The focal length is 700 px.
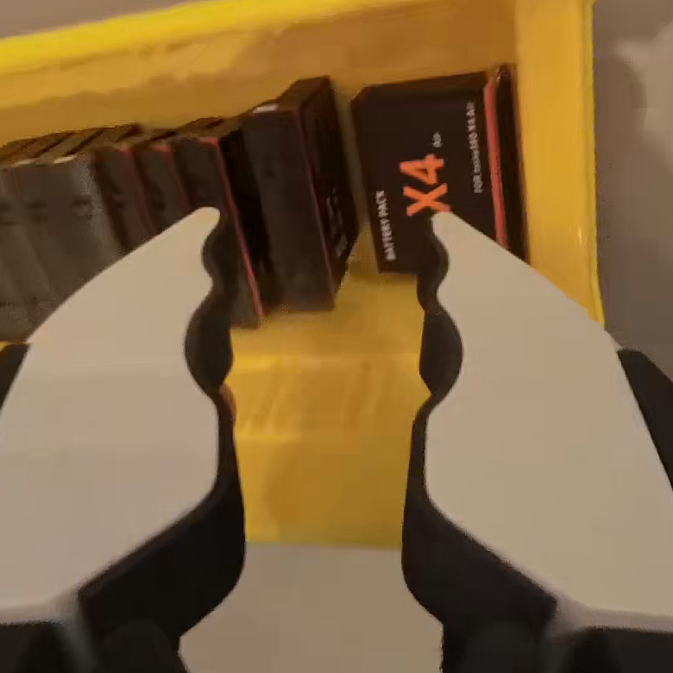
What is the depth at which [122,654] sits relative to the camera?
6.0cm

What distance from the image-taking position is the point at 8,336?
8.71 inches

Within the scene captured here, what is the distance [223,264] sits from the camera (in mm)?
122

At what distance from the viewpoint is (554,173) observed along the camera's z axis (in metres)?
0.146
